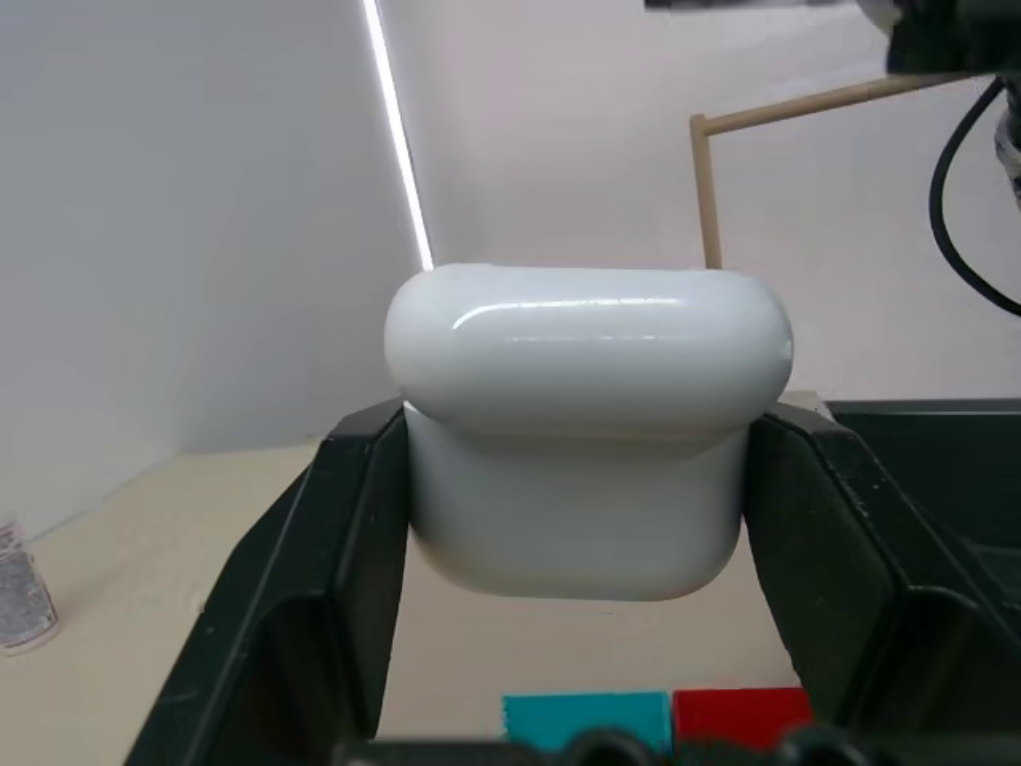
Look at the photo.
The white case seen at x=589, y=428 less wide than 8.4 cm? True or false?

True.

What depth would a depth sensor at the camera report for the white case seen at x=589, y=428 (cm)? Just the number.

7.8

